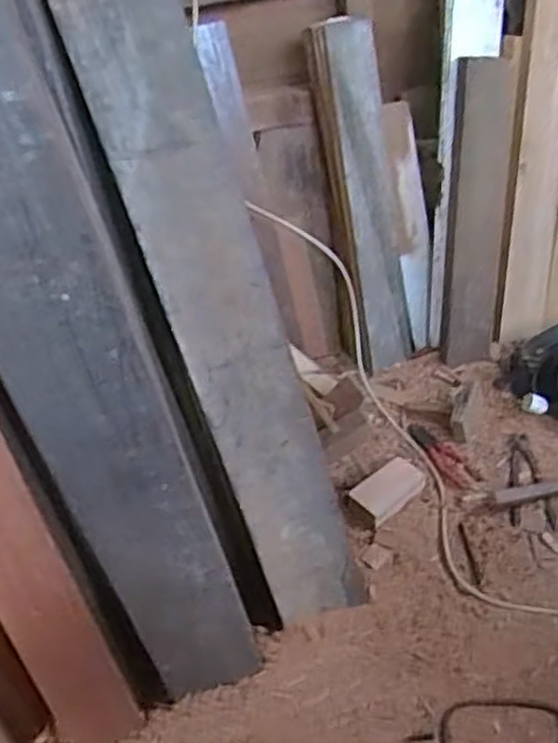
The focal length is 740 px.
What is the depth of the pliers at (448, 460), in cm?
146.1
